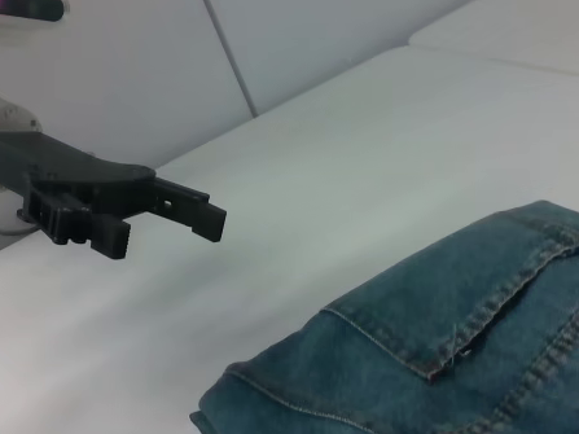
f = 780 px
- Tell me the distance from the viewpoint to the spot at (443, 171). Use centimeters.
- It's 62.7 cm away.
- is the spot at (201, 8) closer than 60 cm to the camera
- No.
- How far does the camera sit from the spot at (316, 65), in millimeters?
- About 943 mm.
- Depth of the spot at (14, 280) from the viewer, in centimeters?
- 77.0 cm or so.
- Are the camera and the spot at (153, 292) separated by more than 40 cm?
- Yes.
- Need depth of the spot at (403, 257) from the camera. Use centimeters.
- It's roughly 54.2 cm from the lens.
